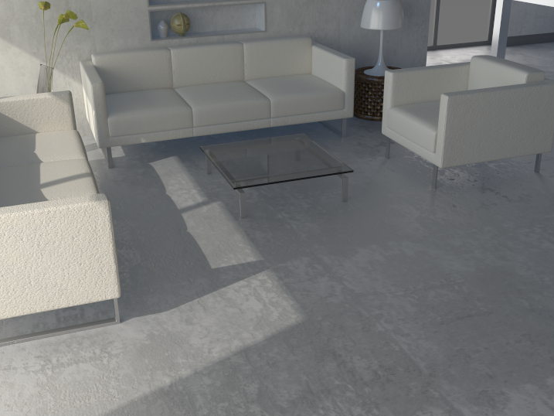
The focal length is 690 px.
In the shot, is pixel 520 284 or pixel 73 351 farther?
pixel 520 284

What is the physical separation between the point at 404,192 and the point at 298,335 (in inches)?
65.0

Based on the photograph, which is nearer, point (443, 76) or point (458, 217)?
point (458, 217)

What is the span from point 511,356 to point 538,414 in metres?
0.32

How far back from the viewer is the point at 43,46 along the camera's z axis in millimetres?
4965

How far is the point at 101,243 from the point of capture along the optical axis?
2673mm

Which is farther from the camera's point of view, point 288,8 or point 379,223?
point 288,8

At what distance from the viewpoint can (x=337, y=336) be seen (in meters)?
2.79

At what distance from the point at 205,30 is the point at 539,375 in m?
3.95

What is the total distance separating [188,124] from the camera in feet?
15.4

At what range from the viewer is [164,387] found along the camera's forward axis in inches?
98.6

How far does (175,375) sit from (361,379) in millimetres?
696

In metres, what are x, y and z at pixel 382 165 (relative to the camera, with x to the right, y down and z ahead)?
(0.70, -0.28, 4.61)

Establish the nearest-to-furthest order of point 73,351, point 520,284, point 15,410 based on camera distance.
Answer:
point 15,410 < point 73,351 < point 520,284

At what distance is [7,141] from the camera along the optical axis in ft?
13.0

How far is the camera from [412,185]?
4.29 m

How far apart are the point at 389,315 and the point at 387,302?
10 cm

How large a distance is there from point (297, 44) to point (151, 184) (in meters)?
1.81

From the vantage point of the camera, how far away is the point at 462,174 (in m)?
4.45

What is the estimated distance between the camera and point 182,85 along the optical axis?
17.0ft

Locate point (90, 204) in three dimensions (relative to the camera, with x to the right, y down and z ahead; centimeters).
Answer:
(-71, -1, 260)

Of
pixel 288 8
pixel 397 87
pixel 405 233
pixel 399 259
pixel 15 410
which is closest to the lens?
pixel 15 410

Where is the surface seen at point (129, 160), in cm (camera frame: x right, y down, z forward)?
(-104, -33, 478)
